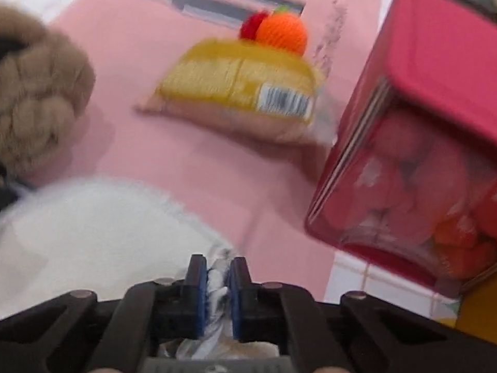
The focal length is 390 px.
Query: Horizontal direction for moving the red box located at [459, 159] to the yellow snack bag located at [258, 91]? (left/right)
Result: left
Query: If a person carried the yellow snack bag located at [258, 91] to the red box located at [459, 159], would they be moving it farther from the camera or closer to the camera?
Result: closer
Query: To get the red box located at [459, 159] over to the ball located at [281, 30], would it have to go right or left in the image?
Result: left
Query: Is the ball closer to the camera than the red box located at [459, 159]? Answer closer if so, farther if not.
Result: farther
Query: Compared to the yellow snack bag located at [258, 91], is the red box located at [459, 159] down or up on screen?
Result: down
